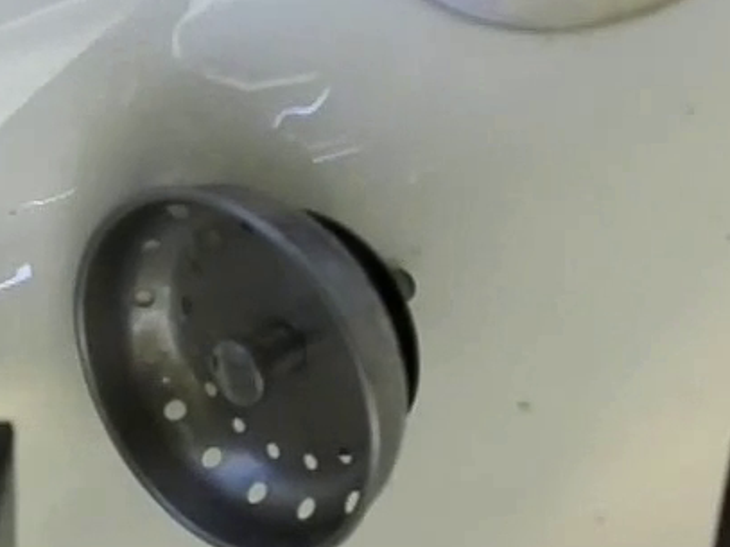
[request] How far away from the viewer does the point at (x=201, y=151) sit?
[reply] 28.1 centimetres
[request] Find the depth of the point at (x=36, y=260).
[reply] 28.0 centimetres
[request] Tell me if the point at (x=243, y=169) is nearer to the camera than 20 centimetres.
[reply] No
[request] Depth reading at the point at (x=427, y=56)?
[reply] 28.6 centimetres
